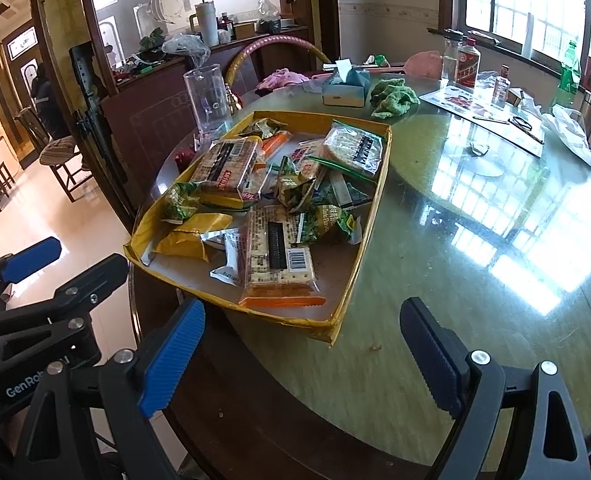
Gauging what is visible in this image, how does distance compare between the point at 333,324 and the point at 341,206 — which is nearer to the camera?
the point at 333,324

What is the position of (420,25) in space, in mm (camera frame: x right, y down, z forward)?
(782, -1339, 1187)

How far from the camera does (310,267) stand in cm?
22.8

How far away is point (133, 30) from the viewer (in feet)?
9.736

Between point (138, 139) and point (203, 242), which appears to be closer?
point (203, 242)

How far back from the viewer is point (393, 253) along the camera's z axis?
0.982 feet

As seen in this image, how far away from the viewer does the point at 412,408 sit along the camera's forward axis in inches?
7.49

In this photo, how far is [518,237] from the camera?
279 millimetres

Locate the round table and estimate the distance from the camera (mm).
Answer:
(458, 290), 257 mm

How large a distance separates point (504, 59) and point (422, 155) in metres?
1.400

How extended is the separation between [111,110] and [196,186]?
3.587 ft

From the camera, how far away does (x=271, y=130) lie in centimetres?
37.6

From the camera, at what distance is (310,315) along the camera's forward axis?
208 mm

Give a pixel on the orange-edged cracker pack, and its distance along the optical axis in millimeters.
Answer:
(279,257), 233 millimeters

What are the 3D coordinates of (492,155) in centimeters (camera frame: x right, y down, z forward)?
(35.0, -14.7, 37.5)

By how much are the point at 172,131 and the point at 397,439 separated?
54.11 inches

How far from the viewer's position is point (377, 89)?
488 millimetres

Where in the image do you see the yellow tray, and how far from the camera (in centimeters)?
(363, 247), 21.8 centimeters

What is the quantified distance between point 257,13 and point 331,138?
145.0 centimetres

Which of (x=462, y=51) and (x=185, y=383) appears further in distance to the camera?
(x=462, y=51)

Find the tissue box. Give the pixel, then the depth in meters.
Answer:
[346, 88], 0.467 meters
